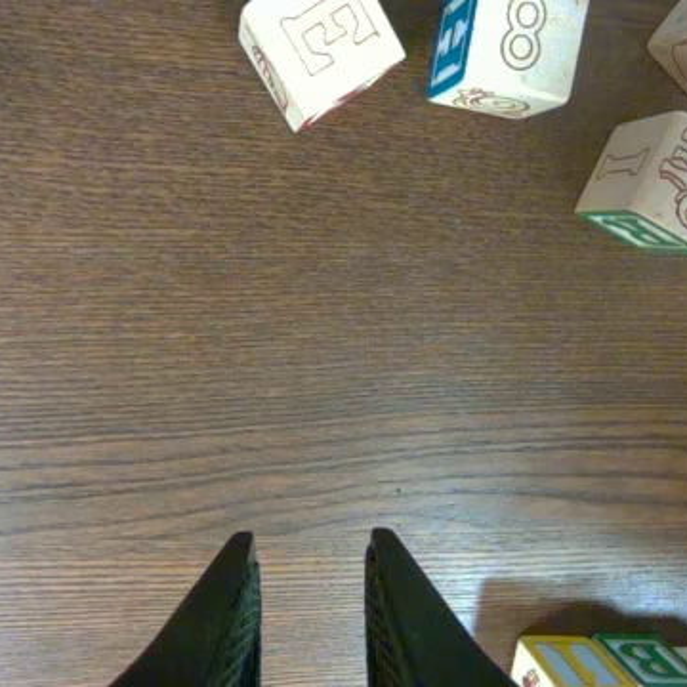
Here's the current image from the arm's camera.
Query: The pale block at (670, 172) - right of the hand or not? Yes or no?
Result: Yes.
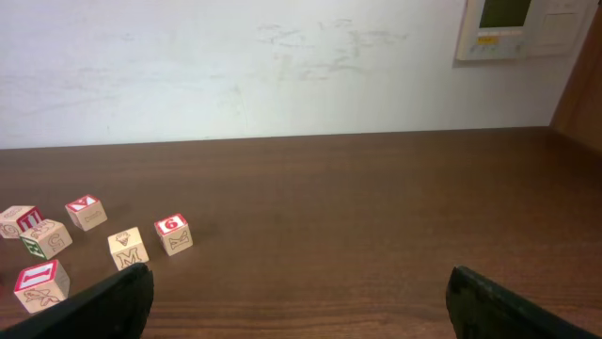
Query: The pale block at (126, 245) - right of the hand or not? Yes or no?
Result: No.
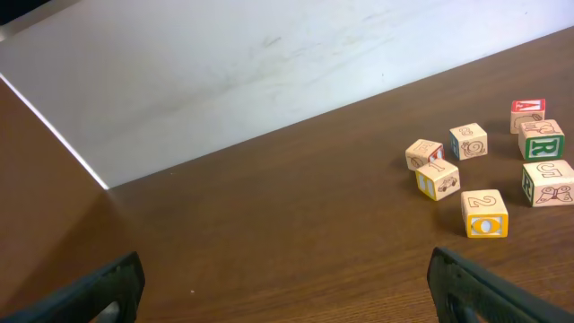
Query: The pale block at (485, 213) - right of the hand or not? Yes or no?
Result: Yes.
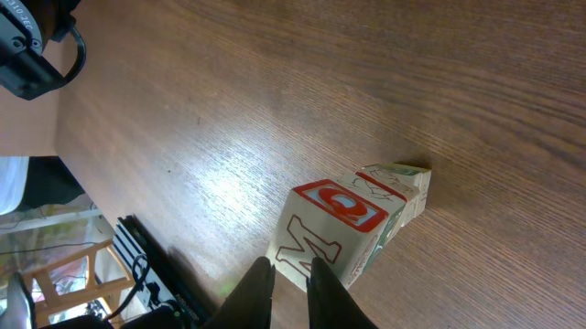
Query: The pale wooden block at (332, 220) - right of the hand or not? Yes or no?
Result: Yes.
